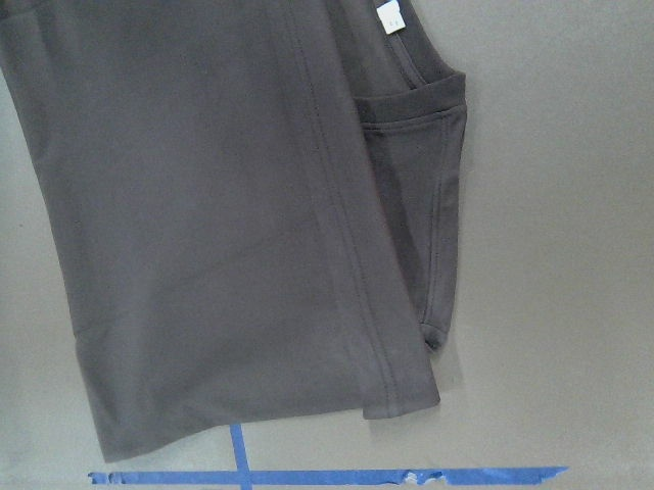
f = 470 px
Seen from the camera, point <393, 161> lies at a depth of 30 cm.
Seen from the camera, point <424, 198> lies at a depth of 29 cm.
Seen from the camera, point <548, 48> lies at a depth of 26 cm.
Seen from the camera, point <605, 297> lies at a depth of 25 cm.
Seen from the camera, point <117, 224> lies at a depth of 38 cm.
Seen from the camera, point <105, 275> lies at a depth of 38 cm.
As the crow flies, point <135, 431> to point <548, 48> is 39 cm.
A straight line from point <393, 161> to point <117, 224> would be 23 cm long.
